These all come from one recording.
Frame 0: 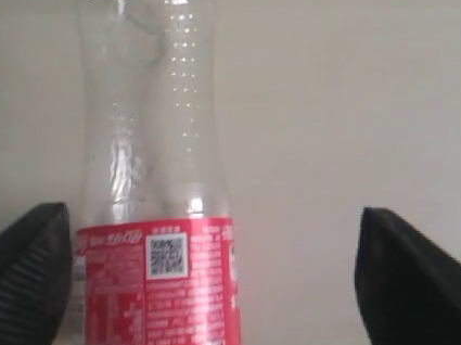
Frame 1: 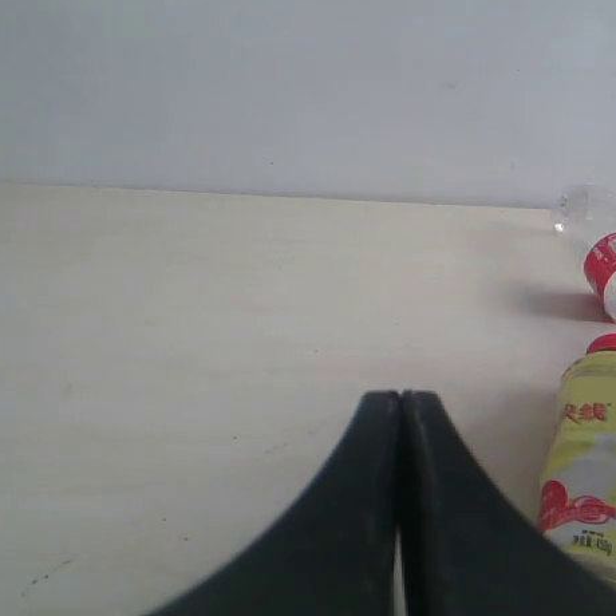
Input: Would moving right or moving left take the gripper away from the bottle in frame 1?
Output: Left
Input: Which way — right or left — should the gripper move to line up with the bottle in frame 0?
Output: Left
